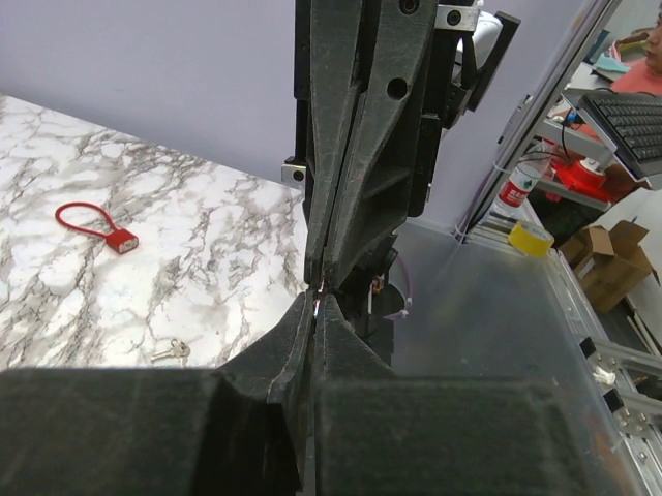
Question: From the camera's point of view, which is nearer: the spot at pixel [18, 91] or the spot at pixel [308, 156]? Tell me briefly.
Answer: The spot at pixel [308, 156] is nearer.

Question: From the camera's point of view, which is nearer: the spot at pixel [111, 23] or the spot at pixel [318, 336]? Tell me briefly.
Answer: The spot at pixel [318, 336] is nearer.

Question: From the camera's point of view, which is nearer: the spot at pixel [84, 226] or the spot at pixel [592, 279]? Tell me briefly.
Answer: The spot at pixel [84, 226] is nearer.

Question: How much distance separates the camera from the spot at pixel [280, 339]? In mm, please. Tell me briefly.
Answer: Roughly 98 millimetres.

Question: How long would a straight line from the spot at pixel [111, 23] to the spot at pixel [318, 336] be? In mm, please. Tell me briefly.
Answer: Just about 871 millimetres.

